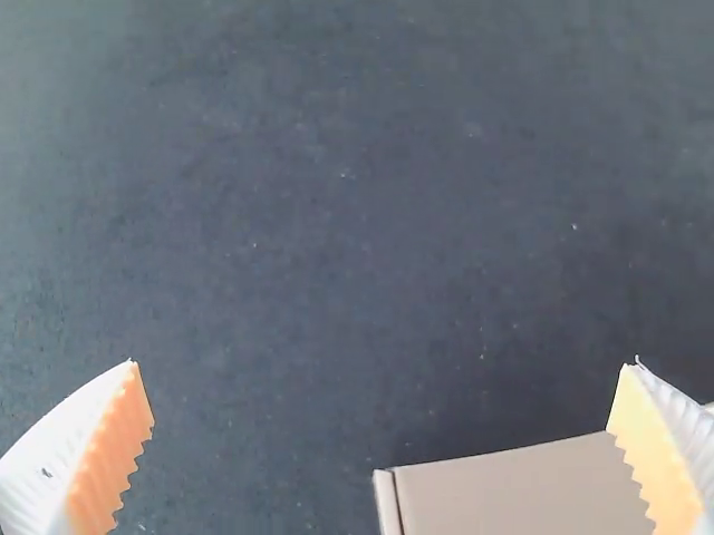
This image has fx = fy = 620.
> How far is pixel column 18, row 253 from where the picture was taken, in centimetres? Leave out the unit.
35.1
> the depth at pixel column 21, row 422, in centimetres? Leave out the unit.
30.5
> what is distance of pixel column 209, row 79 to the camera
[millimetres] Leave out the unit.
416
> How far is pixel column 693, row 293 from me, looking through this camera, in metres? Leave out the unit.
0.355
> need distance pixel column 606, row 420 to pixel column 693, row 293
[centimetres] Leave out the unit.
11.1
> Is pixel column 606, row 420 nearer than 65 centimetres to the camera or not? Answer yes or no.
yes
